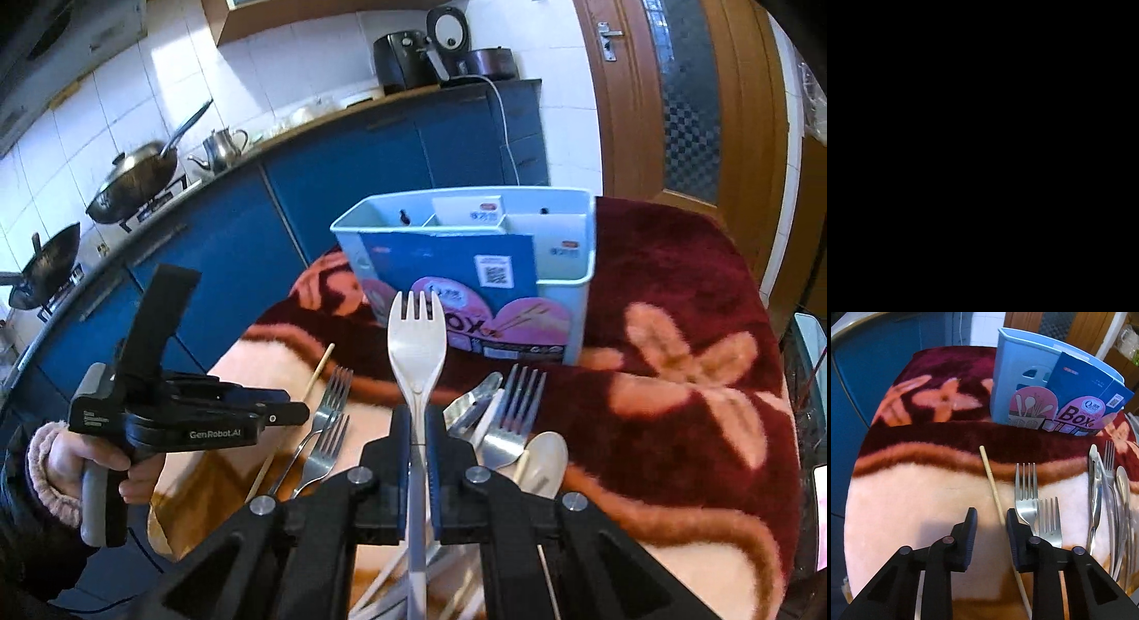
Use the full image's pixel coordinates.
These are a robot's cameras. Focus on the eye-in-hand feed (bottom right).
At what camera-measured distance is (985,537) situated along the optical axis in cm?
11.4

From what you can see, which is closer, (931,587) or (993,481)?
(931,587)

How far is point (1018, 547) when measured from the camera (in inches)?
2.81

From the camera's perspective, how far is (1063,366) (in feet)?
0.298

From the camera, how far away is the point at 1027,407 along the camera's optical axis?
141mm

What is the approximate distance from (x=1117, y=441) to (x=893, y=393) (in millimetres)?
411

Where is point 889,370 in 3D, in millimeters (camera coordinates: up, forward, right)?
(331, 342, -332)

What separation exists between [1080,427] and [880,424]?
29.3 centimetres

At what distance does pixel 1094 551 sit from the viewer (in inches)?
4.19

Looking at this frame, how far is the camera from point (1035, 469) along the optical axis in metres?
0.141

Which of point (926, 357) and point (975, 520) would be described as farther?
point (926, 357)

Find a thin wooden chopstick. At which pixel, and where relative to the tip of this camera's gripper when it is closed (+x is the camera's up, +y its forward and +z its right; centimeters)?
(990, 475), offset (3.3, 0.6, -0.2)

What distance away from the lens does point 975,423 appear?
168 mm

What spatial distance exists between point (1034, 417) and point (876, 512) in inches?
7.85

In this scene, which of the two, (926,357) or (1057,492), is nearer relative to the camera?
(1057,492)

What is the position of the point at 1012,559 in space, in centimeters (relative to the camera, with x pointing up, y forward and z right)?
(-8.0, 10.6, 2.2)

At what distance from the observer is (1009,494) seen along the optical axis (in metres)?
0.132

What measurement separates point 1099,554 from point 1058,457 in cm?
13.0
